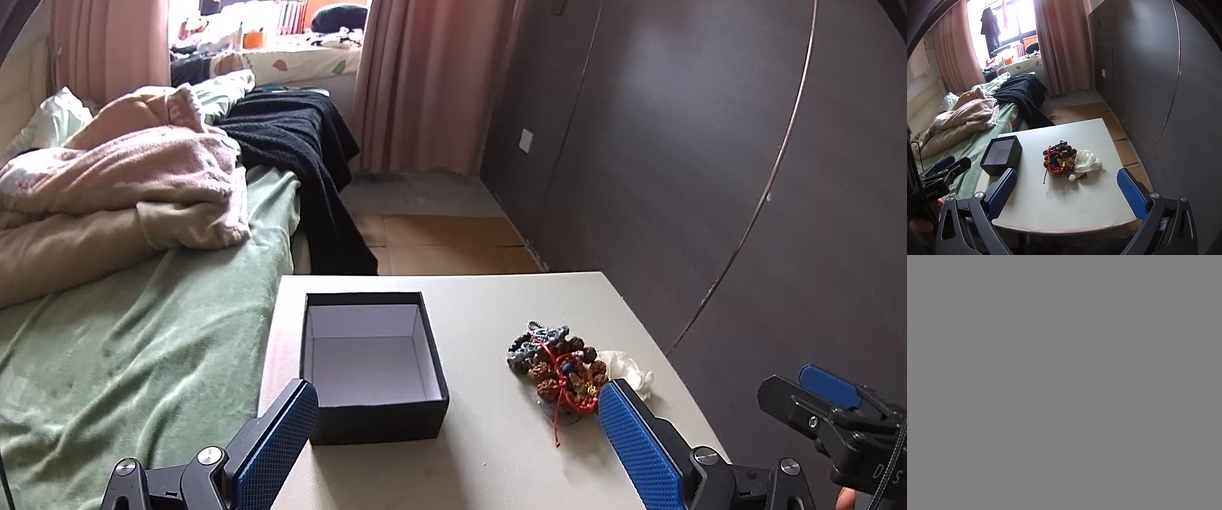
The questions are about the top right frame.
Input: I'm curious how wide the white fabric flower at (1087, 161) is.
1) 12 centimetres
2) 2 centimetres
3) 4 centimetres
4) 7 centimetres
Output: 4)
